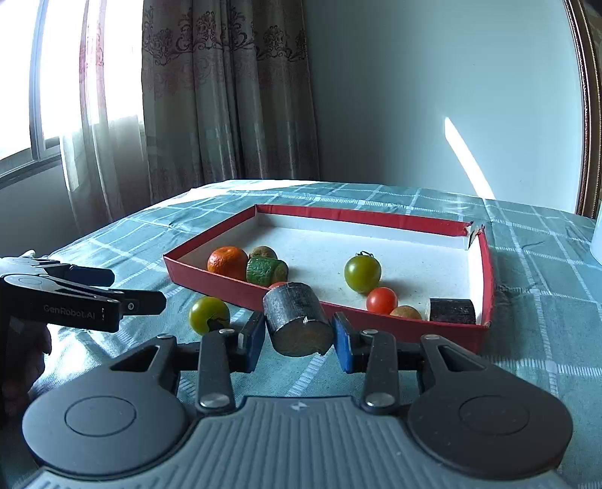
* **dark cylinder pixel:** (297, 323)
